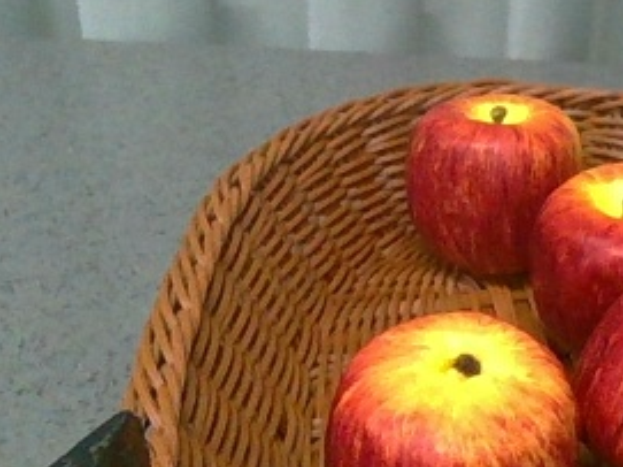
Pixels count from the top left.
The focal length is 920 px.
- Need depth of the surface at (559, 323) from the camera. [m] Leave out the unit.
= 0.304
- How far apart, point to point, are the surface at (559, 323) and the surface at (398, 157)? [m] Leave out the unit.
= 0.124
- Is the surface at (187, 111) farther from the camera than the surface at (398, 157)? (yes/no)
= Yes.
